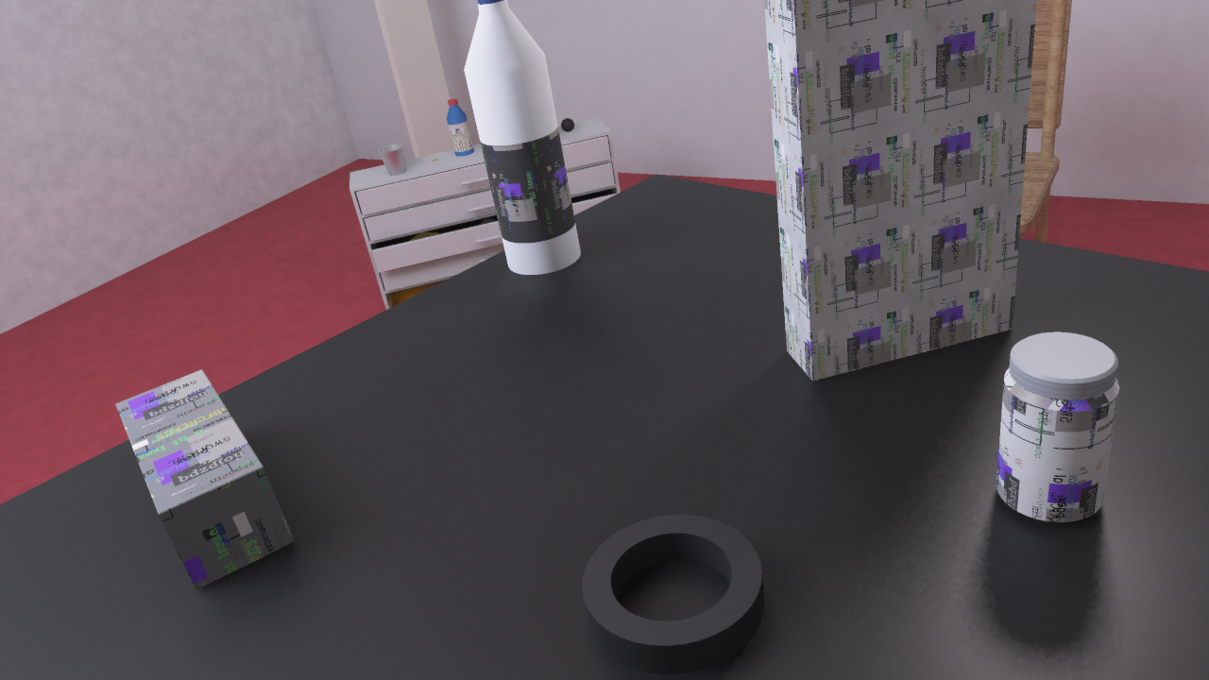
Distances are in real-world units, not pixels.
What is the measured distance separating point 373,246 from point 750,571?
2.541 metres

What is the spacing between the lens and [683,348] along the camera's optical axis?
852 millimetres

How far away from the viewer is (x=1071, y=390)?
53.4 centimetres

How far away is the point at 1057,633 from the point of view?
51.4 cm

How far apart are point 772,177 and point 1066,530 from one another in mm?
3008

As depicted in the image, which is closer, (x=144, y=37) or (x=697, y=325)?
(x=697, y=325)

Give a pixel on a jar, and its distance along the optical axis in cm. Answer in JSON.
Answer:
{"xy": [1057, 426], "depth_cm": 54.6}

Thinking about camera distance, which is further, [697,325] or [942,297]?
[697,325]

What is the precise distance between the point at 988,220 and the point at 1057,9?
1.468 m

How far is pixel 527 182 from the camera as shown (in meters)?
0.995

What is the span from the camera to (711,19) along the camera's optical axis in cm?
328.9

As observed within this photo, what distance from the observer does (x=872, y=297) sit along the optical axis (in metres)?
0.746

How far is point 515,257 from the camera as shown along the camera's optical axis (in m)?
1.050

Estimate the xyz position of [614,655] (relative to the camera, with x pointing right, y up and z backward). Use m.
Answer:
(0.006, -0.189, -0.545)

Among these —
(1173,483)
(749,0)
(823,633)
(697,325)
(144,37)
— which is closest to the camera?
(823,633)

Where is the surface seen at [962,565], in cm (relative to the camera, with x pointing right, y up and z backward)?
(22.4, -14.1, -56.9)

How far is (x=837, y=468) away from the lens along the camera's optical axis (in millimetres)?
668

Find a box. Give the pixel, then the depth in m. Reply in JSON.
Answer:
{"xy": [203, 478], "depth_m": 0.654}

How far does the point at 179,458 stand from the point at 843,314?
53.1cm
